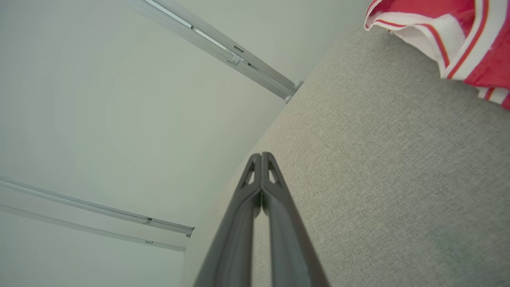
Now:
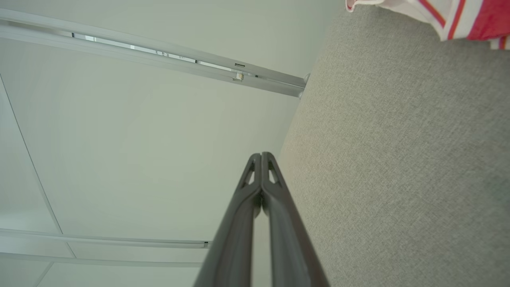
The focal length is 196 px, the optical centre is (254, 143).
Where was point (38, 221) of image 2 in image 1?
out of view
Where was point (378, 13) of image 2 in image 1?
[387, 41]
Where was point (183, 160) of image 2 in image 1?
[152, 128]
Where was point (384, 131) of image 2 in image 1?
[366, 146]
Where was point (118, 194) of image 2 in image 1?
[67, 144]
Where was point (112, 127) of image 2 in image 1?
[82, 69]
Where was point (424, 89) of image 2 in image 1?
[411, 116]
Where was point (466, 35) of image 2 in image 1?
[463, 78]
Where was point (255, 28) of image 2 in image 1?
[266, 18]
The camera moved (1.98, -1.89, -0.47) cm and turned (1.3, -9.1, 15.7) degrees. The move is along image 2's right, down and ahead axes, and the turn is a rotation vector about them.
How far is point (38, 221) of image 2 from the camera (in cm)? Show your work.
In image 1: out of view, so can't triangulate
Estimated depth ≈ 76.3 cm
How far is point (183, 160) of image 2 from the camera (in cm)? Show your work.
In image 1: (152, 128)
Lens distortion: small
Corrected for the turn = (152, 128) rotated by (-1.3, 9.1, -15.7) degrees = (189, 155)
Parallax in x = 189 - 183 = 6 px, too small to triangulate
Estimated depth ≈ 71.2 cm
